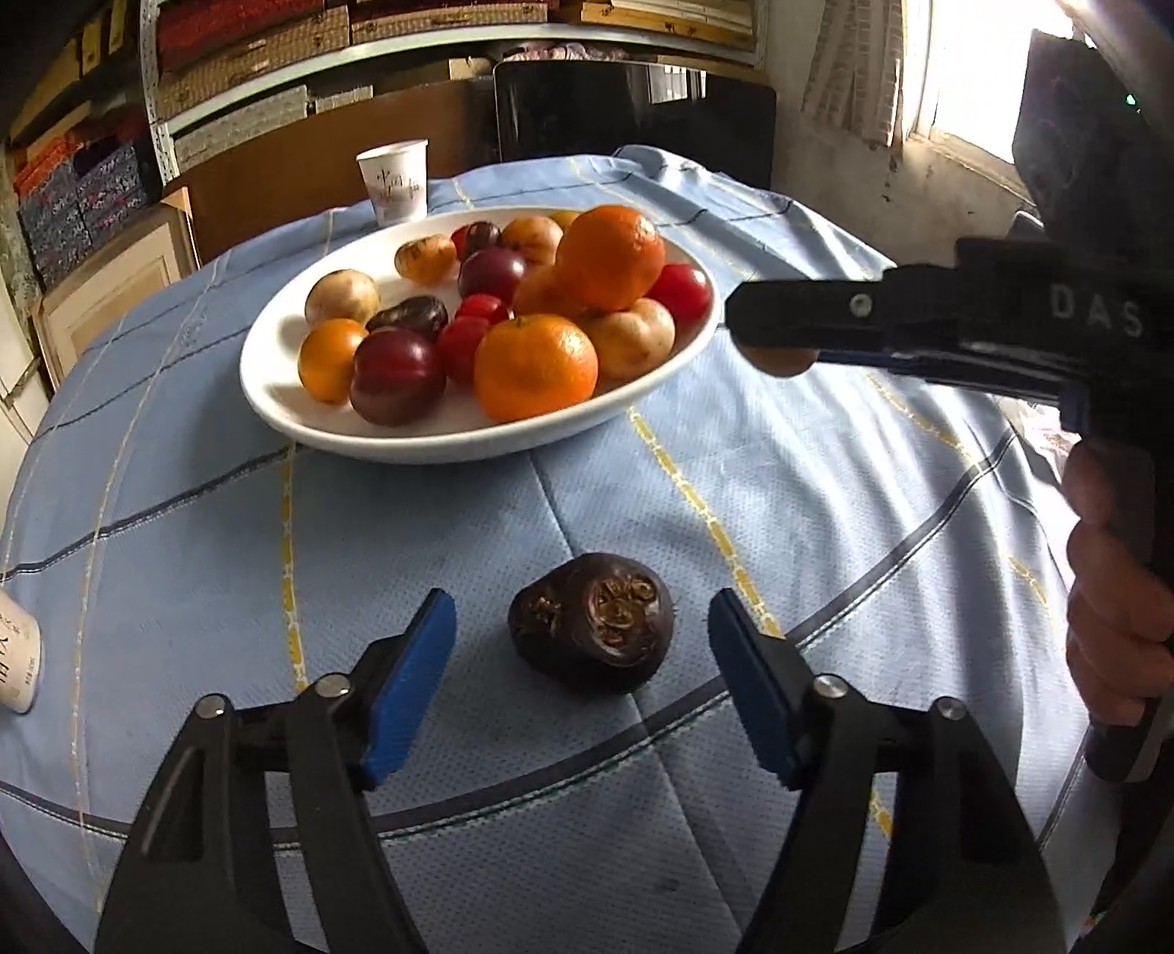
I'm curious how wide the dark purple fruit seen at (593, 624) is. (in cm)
Approx. 4.5 centimetres
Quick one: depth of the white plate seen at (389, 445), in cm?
Approx. 13.7 centimetres
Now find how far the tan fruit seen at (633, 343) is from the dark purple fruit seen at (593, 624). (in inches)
Approx. 4.4 inches
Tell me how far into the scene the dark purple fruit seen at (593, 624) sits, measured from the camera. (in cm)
Approx. 11.9 centimetres
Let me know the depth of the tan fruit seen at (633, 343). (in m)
Approx. 0.175 metres
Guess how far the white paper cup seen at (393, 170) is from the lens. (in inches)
Approx. 12.8 inches
